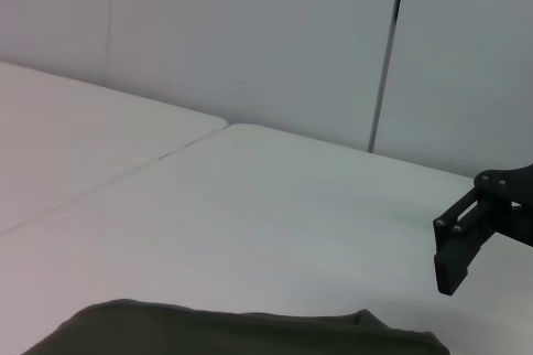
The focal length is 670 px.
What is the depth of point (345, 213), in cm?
61.4
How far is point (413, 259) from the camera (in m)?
0.545
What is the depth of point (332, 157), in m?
0.755
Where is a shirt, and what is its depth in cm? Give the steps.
Pixel: (219, 347)
Opposite edges: (37, 342), (441, 342)
Size in pixels = 441 - 37 = 404 px
Physical size ≈ 23.4 cm
Distance = focal length · physical size / size in pixels = 670 · 23.4 / 404 = 38.8 cm
